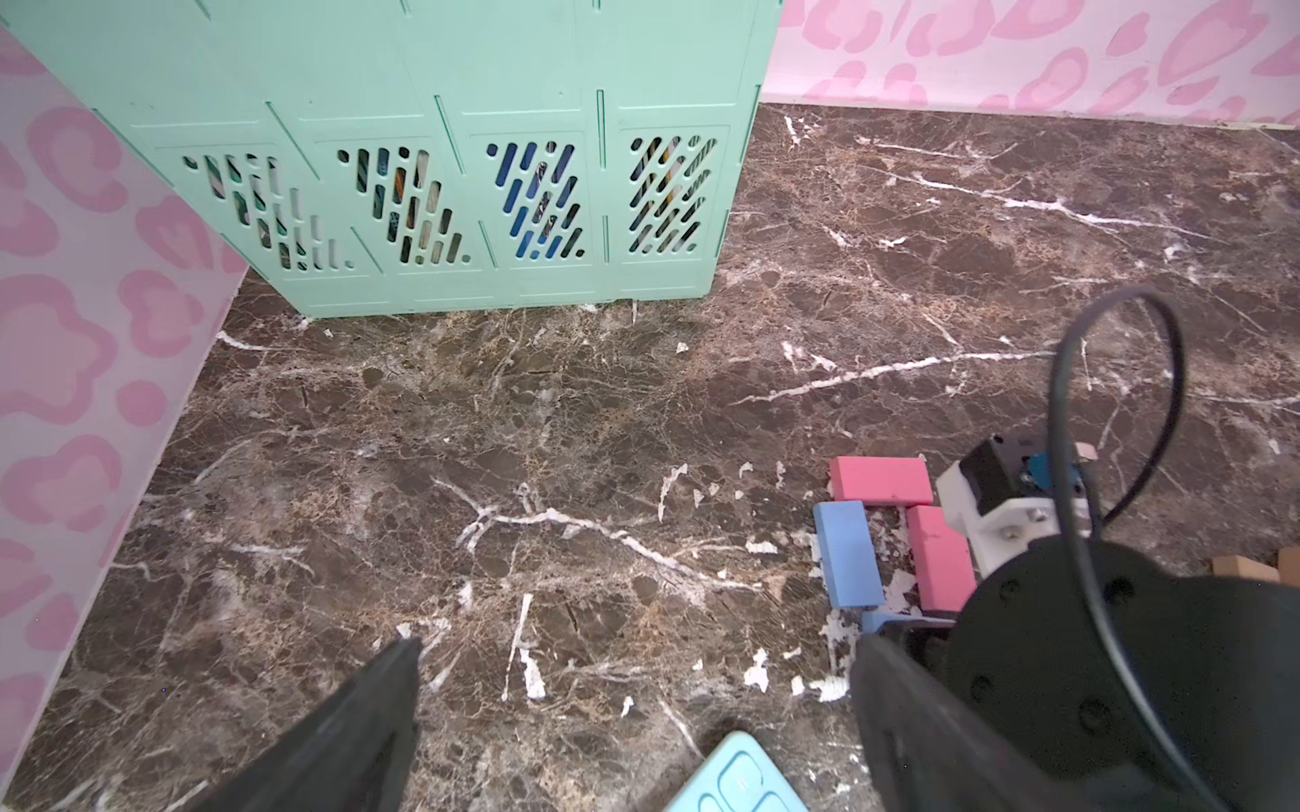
[request] Scanning sideways across the image, starting from which edge, right or left, would the green file organizer near (x=422, y=153) turn up sooner?
[reply] left
[request] If a printed copy of the photo were rotated by 180 degrees once, where would the green file organizer near (x=422, y=153) be, right or left?
[reply] right
